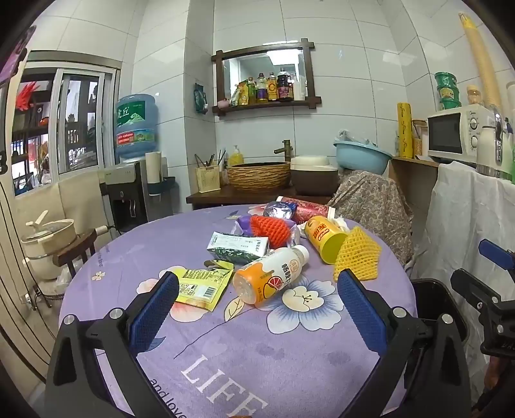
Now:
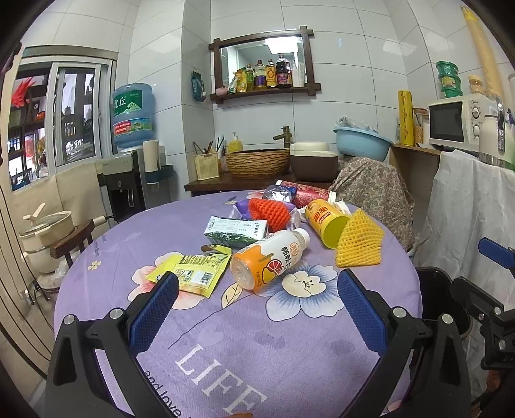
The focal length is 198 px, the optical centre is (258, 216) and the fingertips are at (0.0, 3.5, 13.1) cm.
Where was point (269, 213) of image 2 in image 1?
[270, 231]
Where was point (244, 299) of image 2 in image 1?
[246, 313]
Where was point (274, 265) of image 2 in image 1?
[275, 281]
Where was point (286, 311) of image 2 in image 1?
[286, 324]
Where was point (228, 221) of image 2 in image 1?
[230, 237]
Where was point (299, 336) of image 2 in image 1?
[298, 347]
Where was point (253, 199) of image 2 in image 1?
[254, 216]
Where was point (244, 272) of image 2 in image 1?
[246, 287]
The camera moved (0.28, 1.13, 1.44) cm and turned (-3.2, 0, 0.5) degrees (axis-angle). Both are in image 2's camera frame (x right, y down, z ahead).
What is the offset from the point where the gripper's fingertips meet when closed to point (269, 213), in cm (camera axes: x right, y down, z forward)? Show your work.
Same point in image 1: (270, 231)
Lens distortion: small
With the camera's turn undone = (270, 231) rotated by (3.2, 0, -0.5) degrees = (270, 220)
Disparity in y = 220 − 213 = 7 px, too small to triangulate
Depth ≈ 36.2 cm
Right of the camera = (x − centre x) × depth ÷ focal length = (269 − 258) × 36.2 ÷ 198 = 2.0 cm
Down from the camera = (y − centre y) × depth ÷ focal length = (213 − 216) × 36.2 ÷ 198 = -0.5 cm
Offset = (right, down, depth) − fingertips = (2.0, -0.5, 36.2) − (0.0, 3.5, 13.1) = (2.0, -4.0, 23.1) cm
If I closed now, would that point be between the fingertips? no
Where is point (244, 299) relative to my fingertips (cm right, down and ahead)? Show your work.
Same point in image 1: (246, 313)
Lens distortion: small
With the camera's turn undone = (246, 313) rotated by (3.2, 0, -0.5) degrees = (247, 300)
Disparity in x = 247 − 244 = 3 px, too small to triangulate
Depth ≈ 25.5 cm
Right of the camera ≈ -1.9 cm
Down from the camera ≈ 11.5 cm
Offset = (right, down, depth) − fingertips = (-1.9, 11.5, 25.5) − (0.0, 3.5, 13.1) = (-1.9, 8.0, 12.4) cm
If I closed now, would that point be between the fingertips? no
